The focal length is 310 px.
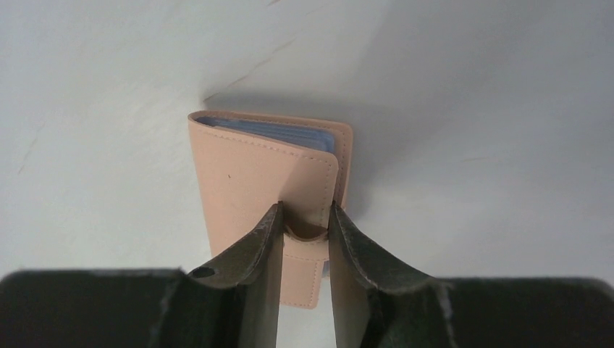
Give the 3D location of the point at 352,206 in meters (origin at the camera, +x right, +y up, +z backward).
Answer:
(0.023, -0.017, -0.167)

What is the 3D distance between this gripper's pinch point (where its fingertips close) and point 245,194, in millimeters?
32

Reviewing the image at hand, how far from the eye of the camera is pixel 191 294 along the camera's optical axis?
36 mm

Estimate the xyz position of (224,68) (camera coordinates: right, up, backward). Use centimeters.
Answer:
(-3.9, 4.8, -14.1)

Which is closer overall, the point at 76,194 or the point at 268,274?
the point at 268,274

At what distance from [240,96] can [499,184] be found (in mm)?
127

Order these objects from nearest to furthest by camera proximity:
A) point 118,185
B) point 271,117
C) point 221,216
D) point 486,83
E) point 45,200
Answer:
point 486,83 < point 271,117 < point 221,216 < point 118,185 < point 45,200

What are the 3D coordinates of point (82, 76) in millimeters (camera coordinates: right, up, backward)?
(-117, 50, -159)

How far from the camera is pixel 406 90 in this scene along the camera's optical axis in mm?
130

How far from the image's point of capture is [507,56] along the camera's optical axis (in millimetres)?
116

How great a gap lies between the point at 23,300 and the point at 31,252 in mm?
315

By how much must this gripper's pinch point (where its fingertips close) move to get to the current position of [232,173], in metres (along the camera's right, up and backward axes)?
(-0.036, 0.017, -0.001)

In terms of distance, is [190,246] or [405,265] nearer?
[405,265]

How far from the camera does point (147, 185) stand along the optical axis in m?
0.19

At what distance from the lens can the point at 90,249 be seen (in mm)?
241

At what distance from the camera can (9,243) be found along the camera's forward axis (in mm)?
262

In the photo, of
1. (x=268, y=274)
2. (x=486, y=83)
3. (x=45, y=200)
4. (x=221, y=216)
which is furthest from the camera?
(x=45, y=200)

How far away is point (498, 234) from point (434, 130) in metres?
0.07

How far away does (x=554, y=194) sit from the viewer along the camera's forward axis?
14.1 cm

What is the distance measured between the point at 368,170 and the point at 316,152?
0.04m

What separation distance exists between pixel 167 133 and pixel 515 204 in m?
0.18

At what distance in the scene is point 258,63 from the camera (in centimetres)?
13.7

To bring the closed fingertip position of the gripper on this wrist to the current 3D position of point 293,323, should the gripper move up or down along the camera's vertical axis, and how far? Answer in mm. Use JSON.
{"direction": "down", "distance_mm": 97}

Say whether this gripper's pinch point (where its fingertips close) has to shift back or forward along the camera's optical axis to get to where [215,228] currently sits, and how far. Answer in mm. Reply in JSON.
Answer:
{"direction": "forward", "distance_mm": 30}

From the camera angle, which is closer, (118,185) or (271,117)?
(271,117)

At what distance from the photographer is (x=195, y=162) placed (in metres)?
0.16

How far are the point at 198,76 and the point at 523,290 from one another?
0.15m
